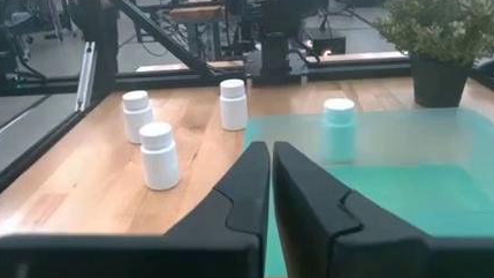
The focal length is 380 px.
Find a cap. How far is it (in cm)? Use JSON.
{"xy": [232, 85], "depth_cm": 54.9}
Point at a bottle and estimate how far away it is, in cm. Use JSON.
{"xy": [235, 114], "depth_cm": 55.8}
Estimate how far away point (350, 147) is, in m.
0.441
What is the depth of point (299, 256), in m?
0.075
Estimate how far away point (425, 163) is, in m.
0.436
